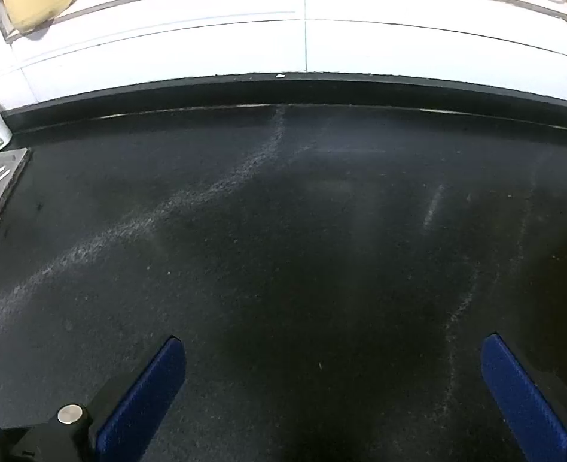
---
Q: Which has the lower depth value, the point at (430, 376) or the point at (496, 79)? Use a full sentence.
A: The point at (430, 376) and the point at (496, 79) differ in depth, and the closer of them is the point at (430, 376).
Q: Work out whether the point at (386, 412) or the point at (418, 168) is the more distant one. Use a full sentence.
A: When the point at (386, 412) and the point at (418, 168) are compared by camera distance, the farther is the point at (418, 168).
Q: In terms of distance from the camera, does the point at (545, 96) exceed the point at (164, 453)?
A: yes
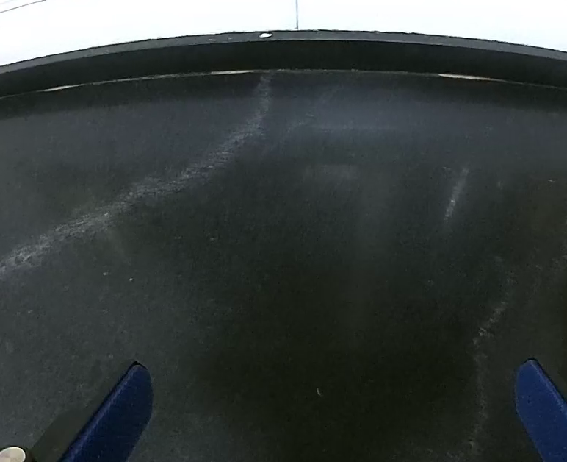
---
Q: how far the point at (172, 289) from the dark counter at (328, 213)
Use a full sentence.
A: From the point at (172, 289) to the dark counter at (328, 213) it is 13 centimetres.
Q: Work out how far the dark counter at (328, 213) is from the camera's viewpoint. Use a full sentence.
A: The depth of the dark counter at (328, 213) is 35 centimetres.
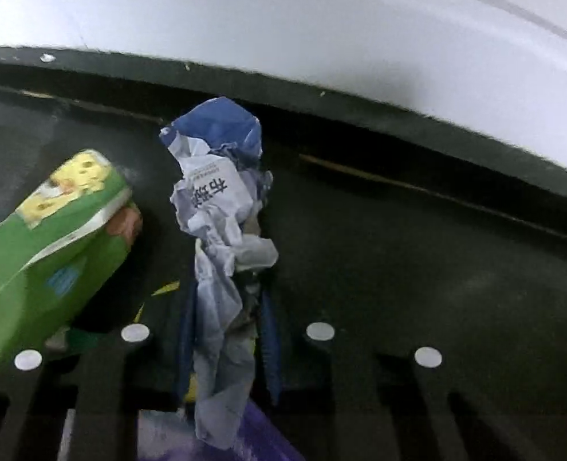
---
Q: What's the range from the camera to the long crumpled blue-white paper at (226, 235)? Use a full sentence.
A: The camera is separated from the long crumpled blue-white paper at (226, 235) by 11 centimetres.
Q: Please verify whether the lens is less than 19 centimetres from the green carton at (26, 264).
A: yes
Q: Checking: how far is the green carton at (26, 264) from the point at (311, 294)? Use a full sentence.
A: The vector from the green carton at (26, 264) to the point at (311, 294) has a length of 13 centimetres.
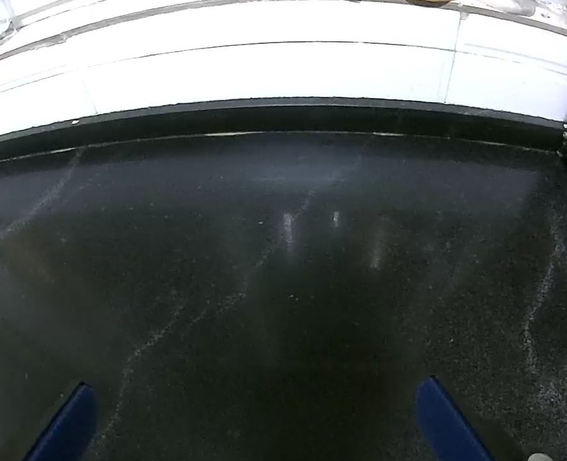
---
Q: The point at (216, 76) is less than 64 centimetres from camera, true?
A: yes
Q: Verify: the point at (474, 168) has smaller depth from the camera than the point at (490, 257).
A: no
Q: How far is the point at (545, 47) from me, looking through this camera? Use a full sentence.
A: The estimated depth of the point at (545, 47) from the camera is 35 centimetres.
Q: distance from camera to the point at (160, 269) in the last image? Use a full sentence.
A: The camera's distance to the point at (160, 269) in the last image comes out to 36 centimetres.
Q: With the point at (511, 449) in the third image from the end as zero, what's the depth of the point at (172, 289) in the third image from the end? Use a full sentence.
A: The depth of the point at (172, 289) in the third image from the end exceeds that of the point at (511, 449) in the third image from the end by 8 centimetres.
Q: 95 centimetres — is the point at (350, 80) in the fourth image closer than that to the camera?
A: yes
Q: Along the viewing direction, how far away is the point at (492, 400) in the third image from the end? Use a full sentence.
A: The point at (492, 400) in the third image from the end lies at roughly 26 centimetres from the camera.
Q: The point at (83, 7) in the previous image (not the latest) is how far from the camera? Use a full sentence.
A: The depth of the point at (83, 7) in the previous image (not the latest) is 14 centimetres.
